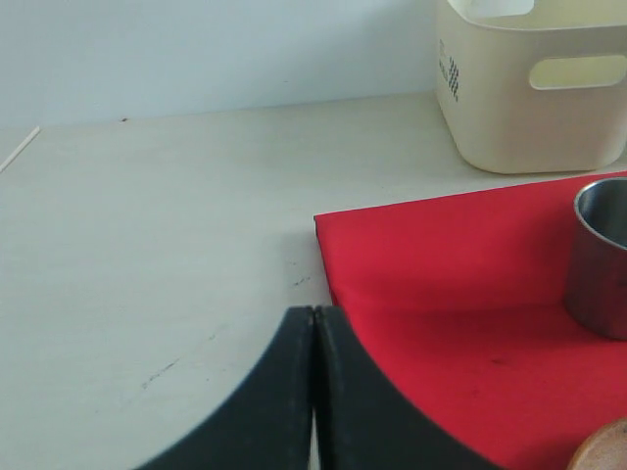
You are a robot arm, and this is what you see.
Distance from the fingertips to the cup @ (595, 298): 24.8 cm.
The distance separating the red cloth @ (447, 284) from the fingertips is 24.9 cm.
